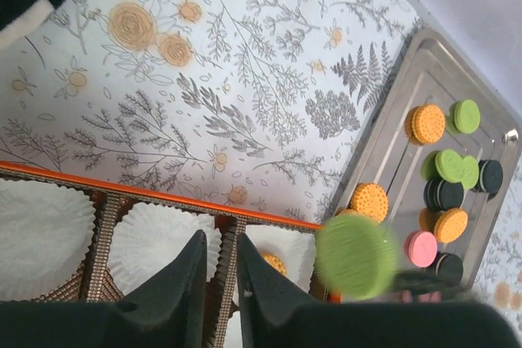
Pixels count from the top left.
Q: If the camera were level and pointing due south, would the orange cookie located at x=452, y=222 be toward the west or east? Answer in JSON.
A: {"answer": "west"}
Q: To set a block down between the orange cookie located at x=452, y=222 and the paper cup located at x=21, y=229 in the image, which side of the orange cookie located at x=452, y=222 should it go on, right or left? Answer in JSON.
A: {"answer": "left"}
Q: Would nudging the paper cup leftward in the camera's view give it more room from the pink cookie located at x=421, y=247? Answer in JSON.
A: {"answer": "yes"}
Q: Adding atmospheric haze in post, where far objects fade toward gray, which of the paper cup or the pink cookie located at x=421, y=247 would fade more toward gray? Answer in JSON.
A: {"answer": "the pink cookie"}
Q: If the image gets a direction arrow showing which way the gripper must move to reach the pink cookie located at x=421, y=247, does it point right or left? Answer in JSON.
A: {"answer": "right"}
